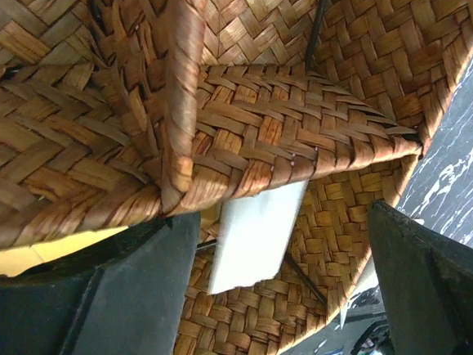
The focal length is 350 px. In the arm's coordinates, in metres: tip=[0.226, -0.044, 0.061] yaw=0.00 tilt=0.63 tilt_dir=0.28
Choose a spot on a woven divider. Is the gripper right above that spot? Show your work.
Woven divider: pixel (15, 2)
Where the gripper would land: (228, 146)
Error right in the image ≈ -0.060 m
Error up in the image ≈ 0.080 m
Image right, in the arm's axes = (cos(yaw), sin(yaw)) = (cos(0.00), sin(0.00)) = (1.000, 0.000)
Image up, in the arm's axes = (-sin(yaw), cos(yaw)) = (0.000, 1.000)
Move = error right · image right + error up · image up = -0.060 · (1.000, 0.000) + 0.080 · (0.000, 1.000) = (-0.060, 0.080) m
New position = tip + move = (0.226, -0.044) + (-0.060, 0.080) = (0.166, 0.036) m
Length of the move = √((-0.060)² + 0.080²) = 0.100 m
Lined up (within 0.02 m)? 0.100 ≥ 0.02, so no
